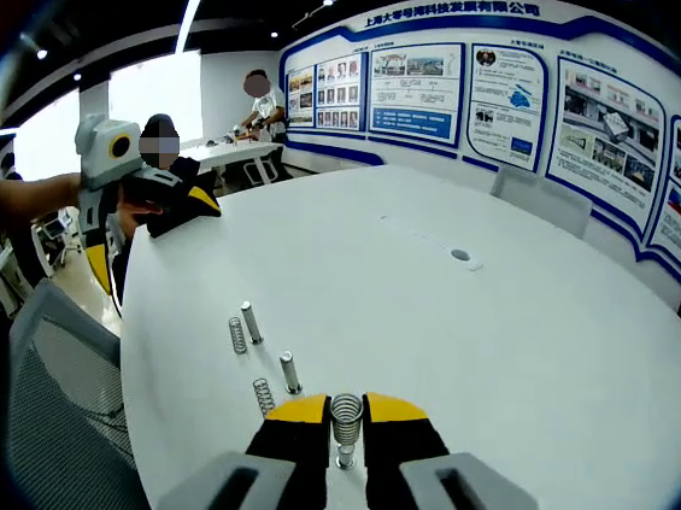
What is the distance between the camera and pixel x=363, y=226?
About 56.2 cm from the camera.
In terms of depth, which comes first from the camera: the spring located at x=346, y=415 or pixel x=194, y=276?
That's the spring located at x=346, y=415.
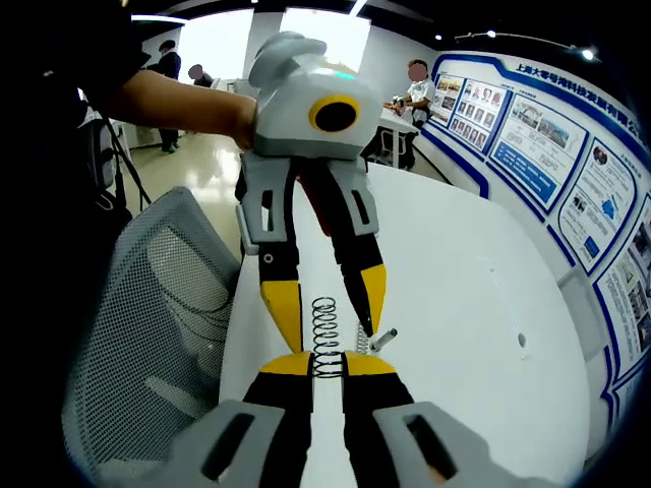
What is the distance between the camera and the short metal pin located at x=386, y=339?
About 24.5 cm from the camera.
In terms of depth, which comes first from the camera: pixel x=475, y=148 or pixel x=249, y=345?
That's pixel x=249, y=345.
